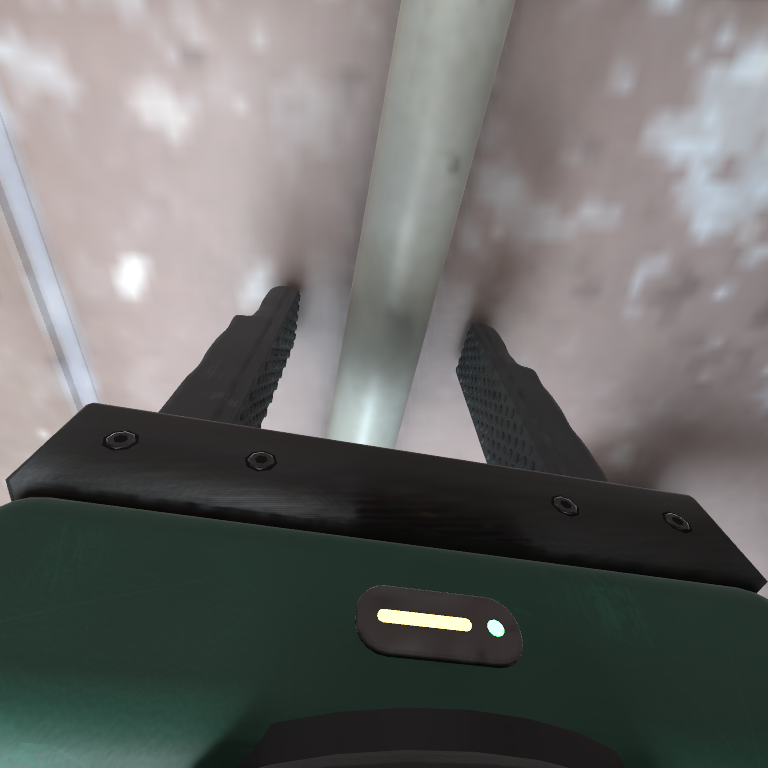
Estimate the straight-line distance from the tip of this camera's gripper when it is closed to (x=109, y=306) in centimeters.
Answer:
11.6

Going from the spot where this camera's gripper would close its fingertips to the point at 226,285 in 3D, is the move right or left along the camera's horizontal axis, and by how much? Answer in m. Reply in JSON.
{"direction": "left", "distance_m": 0.065}

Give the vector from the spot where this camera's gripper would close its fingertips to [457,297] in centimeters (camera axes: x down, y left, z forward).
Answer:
(-1.5, -3.2, 0.3)

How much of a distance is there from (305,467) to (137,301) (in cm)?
15.7

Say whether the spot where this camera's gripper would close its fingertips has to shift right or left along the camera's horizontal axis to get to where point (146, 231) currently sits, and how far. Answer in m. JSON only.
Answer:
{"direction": "left", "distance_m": 0.092}

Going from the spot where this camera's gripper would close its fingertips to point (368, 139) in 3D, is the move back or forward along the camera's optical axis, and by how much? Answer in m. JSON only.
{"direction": "back", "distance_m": 0.026}

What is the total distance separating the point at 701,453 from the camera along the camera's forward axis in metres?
0.231

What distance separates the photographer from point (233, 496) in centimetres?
6.1

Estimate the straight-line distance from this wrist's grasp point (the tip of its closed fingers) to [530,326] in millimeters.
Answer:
67

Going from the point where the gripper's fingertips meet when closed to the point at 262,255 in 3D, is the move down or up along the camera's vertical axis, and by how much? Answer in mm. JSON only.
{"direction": "up", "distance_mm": 30}

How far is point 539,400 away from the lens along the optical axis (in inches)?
5.12

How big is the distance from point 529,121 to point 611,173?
3.8 cm

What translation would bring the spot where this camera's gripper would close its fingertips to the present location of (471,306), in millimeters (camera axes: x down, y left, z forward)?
(-12, -39, 5)

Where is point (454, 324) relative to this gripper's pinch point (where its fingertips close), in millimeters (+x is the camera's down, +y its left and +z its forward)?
(-5, -32, 9)

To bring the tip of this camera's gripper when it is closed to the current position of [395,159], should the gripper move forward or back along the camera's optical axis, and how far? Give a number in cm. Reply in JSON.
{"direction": "back", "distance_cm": 4.9}

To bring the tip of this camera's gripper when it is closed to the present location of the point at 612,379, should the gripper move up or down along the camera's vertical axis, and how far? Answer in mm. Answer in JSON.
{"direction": "down", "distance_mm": 19}

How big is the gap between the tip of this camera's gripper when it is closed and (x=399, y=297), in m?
0.033

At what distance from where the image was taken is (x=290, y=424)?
218mm

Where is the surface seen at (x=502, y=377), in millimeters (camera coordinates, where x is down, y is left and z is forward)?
(-2, -38, 141)

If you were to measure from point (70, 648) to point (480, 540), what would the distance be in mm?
48
